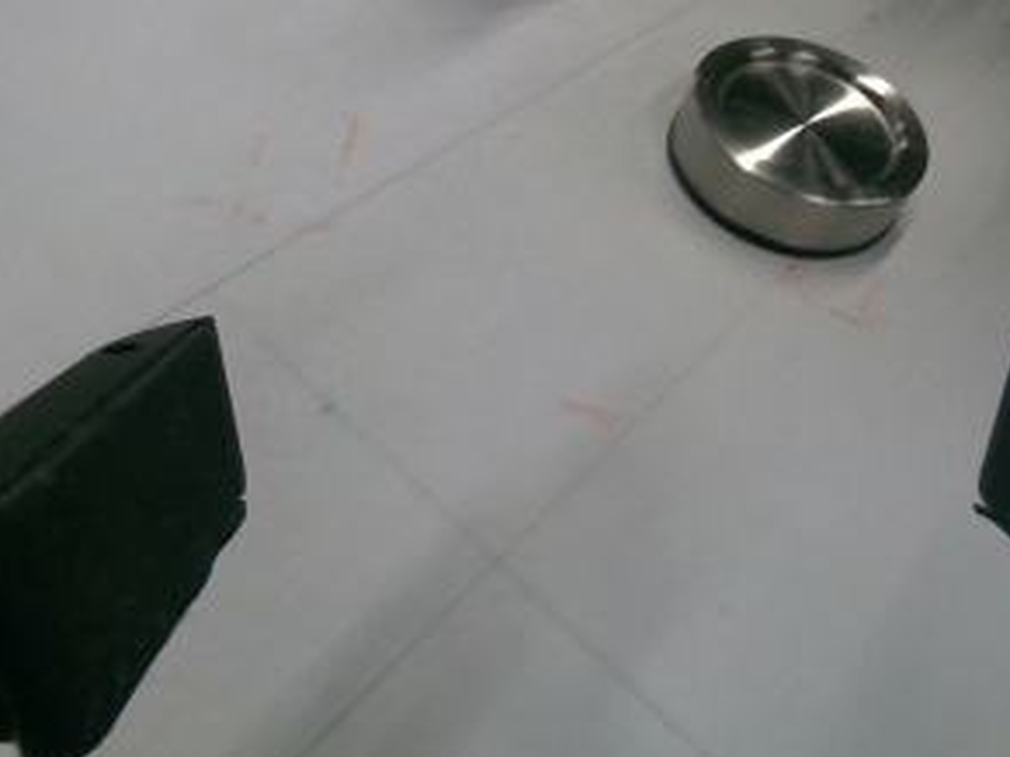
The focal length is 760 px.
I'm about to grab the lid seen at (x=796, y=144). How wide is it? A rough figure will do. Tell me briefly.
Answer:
Width-wise, the lid seen at (x=796, y=144) comes in at 7 centimeters.
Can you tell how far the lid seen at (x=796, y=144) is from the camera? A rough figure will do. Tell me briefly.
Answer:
From the lens, the lid seen at (x=796, y=144) is about 21 centimeters away.
